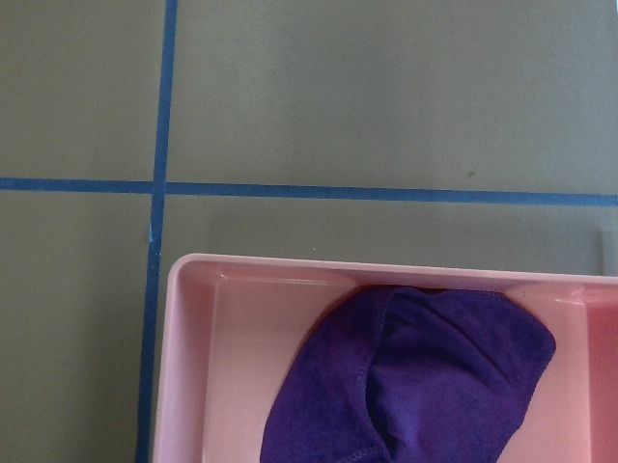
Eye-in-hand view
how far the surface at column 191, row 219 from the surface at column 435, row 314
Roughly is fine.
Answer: 21 cm
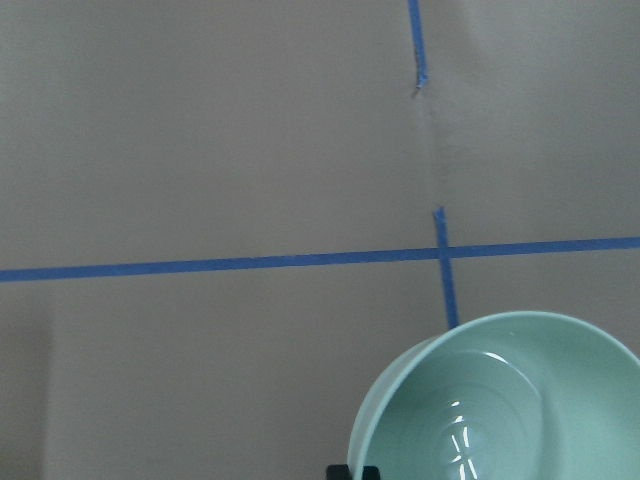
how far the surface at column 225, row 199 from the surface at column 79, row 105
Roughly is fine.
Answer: 16 cm
